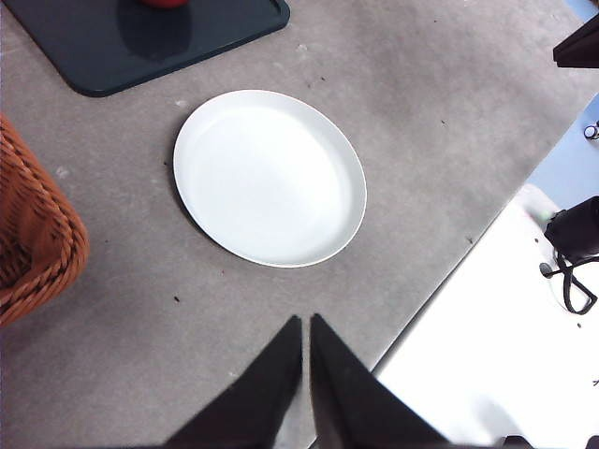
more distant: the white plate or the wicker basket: the white plate
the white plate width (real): 187mm
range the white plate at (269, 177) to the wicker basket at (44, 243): 197mm
